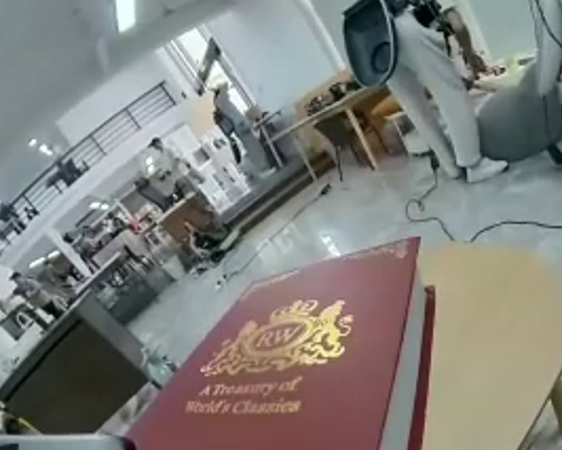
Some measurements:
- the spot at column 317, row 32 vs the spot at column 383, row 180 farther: The spot at column 317, row 32
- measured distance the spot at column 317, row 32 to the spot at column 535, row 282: 3.79 m
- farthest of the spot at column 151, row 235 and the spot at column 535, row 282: The spot at column 151, row 235
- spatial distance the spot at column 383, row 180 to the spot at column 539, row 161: 1.24 m
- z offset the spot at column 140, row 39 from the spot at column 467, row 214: 2.12 m
